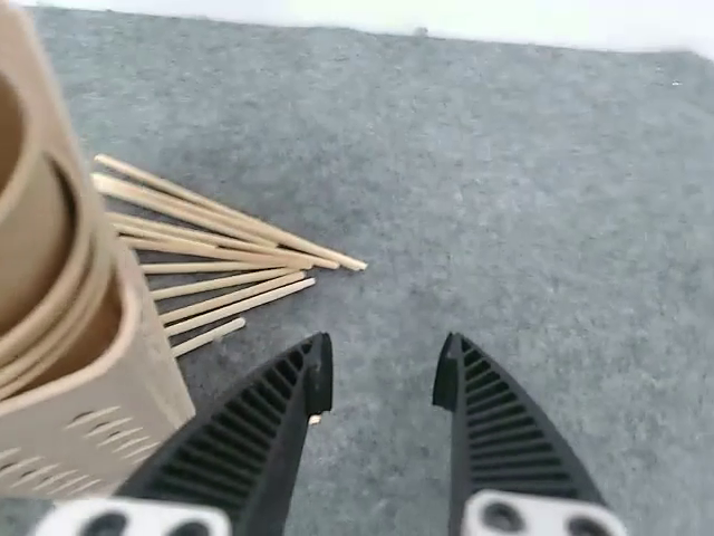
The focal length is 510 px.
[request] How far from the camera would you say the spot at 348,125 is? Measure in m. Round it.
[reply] 0.39
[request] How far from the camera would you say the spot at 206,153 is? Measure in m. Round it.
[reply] 0.36
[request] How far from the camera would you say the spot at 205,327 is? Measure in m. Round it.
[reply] 0.30
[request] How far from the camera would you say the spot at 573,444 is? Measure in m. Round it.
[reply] 0.29
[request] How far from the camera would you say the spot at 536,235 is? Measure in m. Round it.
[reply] 0.36
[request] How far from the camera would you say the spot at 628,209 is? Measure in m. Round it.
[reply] 0.38
